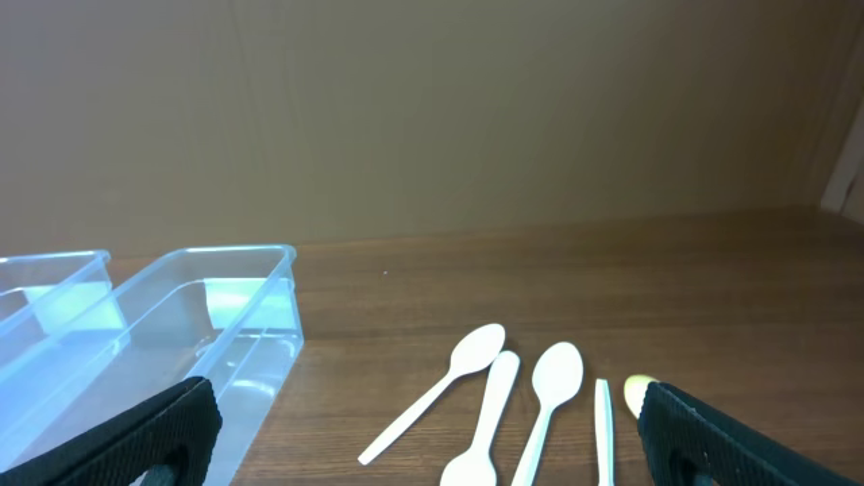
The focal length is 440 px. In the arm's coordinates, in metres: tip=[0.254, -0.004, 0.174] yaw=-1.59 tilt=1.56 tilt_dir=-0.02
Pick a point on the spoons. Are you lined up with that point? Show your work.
Spoons: pixel (554, 378)
Going straight down, the gripper lands: below the image
Offset right in the image ~ 0.082 m
Offset up in the image ~ 0.194 m
Image right, in the arm's axes = (cos(yaw), sin(yaw)) = (cos(-1.59), sin(-1.59)) = (-0.019, -1.000)
Image up, in the arm's axes = (-sin(yaw), cos(yaw)) = (1.000, -0.019)
Move = offset right * image right + offset up * image up = 0.082 * (-0.019, -1.000) + 0.194 * (1.000, -0.019) = (0.192, -0.086) m
Goal = tip + move = (0.254, -0.004) + (0.192, -0.086) = (0.446, -0.090) m
Distance to move = sqrt(0.192**2 + (-0.086)**2) = 0.210 m
Lined up (within 0.02 m)? 0.210 >= 0.02, so no
